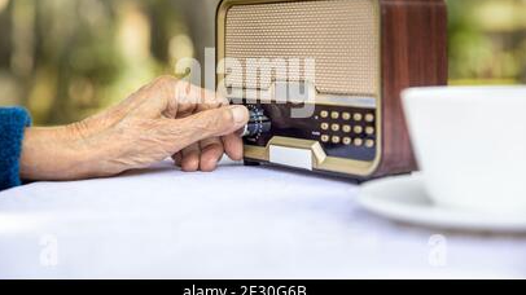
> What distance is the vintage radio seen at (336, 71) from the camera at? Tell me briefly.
The estimated depth of the vintage radio seen at (336, 71) from the camera is 111.9 cm.
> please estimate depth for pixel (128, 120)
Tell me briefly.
Seen from the camera, pixel (128, 120) lies at a depth of 116.7 cm.
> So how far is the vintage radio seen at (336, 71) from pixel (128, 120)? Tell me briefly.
The distance separating the vintage radio seen at (336, 71) and pixel (128, 120) is roughly 20.0 cm.
